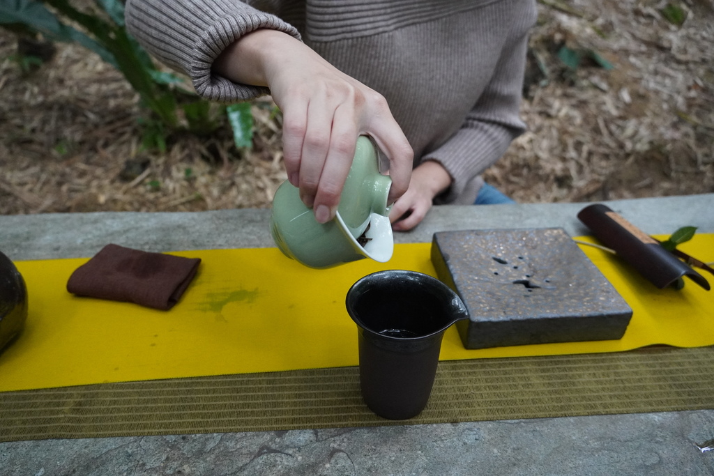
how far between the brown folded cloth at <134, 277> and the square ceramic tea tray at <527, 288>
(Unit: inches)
14.5

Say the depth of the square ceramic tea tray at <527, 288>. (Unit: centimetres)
59.2

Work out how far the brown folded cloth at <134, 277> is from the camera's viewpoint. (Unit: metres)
0.606

